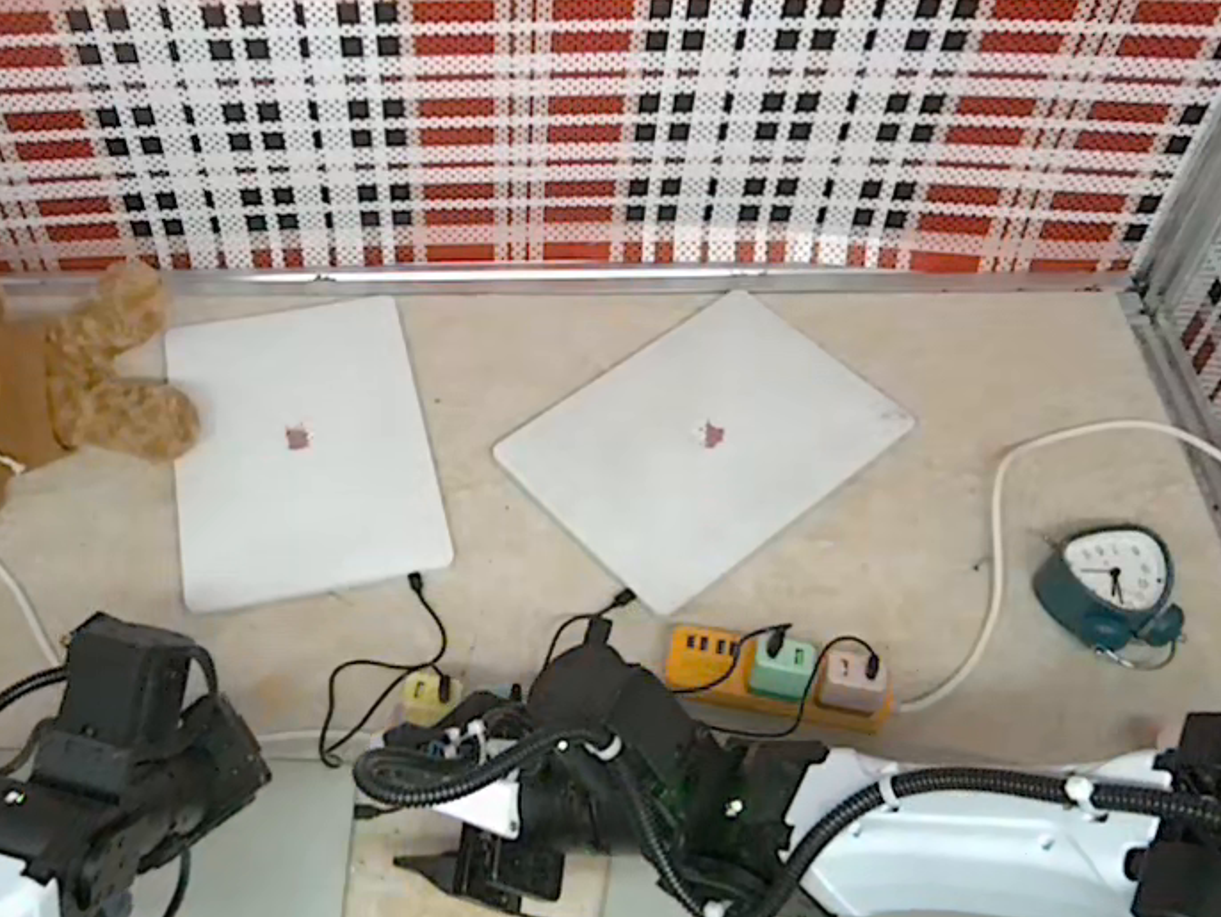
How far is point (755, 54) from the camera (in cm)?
110.4
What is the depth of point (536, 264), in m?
1.281
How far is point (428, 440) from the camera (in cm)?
110.6
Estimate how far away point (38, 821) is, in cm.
60.5
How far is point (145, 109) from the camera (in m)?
1.145
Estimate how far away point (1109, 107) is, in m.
1.133
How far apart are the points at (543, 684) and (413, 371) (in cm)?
51.1
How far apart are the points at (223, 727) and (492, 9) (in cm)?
61.2
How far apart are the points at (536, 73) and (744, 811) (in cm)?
68.5
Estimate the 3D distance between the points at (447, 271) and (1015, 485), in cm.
55.7
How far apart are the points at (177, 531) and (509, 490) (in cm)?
27.2
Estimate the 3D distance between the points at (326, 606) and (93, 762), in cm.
37.1
